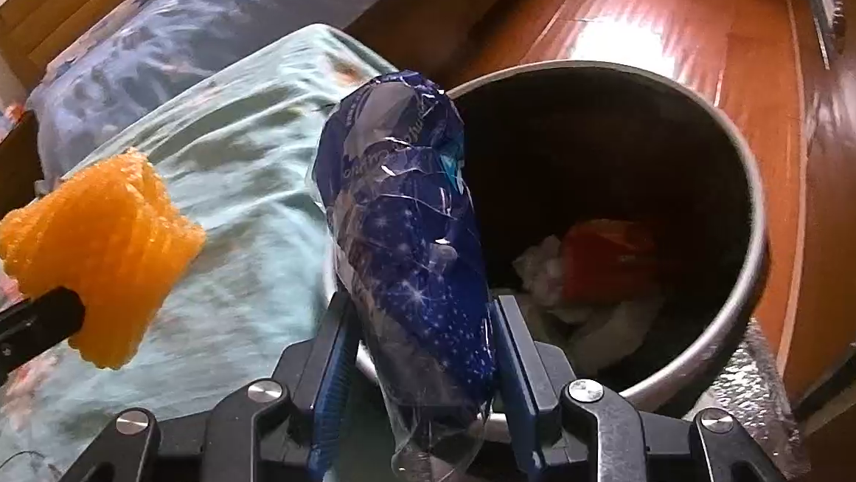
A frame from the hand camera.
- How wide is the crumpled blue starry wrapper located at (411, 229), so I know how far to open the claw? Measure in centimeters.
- About 3.7 centimeters, judging by the image.
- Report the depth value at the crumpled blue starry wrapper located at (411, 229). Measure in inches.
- I'd say 4.2 inches.
